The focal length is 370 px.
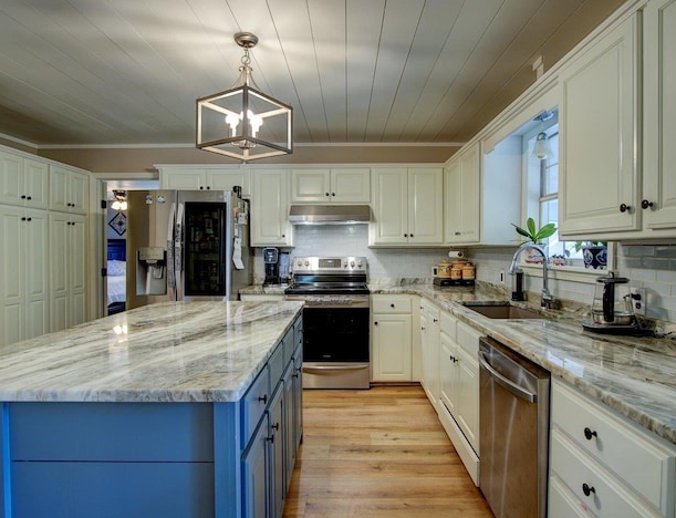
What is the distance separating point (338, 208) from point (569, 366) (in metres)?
2.82

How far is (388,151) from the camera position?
4127mm

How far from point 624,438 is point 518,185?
223cm

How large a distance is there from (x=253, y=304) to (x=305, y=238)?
176cm

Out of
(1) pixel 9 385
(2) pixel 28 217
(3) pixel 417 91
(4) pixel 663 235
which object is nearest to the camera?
(1) pixel 9 385

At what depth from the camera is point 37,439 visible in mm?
1011

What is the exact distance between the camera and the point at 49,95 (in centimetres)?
289

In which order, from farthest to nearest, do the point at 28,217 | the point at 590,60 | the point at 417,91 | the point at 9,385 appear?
1. the point at 28,217
2. the point at 417,91
3. the point at 590,60
4. the point at 9,385

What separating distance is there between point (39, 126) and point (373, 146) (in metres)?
3.31

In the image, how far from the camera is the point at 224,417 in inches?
38.2

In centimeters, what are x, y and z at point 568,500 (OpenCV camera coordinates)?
(72, 75, 113)

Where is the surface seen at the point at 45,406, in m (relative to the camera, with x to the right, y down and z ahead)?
(-0.79, 0.40, 1.01)

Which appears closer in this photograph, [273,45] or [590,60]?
[590,60]

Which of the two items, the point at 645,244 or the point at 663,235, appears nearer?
the point at 663,235

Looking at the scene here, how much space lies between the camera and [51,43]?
85.7 inches

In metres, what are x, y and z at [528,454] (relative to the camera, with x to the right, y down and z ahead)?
(0.70, 0.72, 1.34)

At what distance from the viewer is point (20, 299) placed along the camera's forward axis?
127 inches

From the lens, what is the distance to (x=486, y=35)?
2.05 metres

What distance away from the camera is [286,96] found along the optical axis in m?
2.88

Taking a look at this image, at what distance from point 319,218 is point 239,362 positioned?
259cm

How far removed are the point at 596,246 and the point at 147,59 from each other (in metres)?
2.84

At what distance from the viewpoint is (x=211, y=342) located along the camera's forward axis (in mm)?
1453
